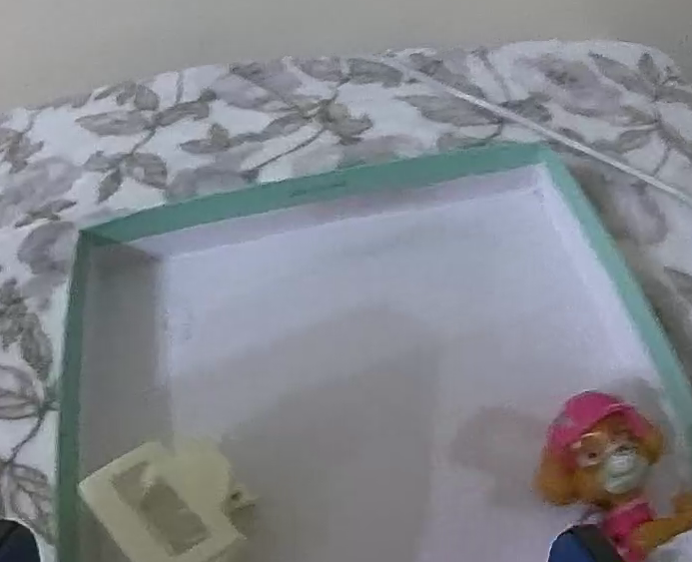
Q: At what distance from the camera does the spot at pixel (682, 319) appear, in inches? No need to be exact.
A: 10 in
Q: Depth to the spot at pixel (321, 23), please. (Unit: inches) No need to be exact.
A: 16 in
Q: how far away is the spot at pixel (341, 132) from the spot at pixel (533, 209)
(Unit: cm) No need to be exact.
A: 12 cm
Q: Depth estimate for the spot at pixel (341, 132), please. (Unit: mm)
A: 345 mm
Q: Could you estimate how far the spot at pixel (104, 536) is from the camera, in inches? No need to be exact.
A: 8 in
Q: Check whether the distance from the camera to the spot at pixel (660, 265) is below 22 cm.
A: no
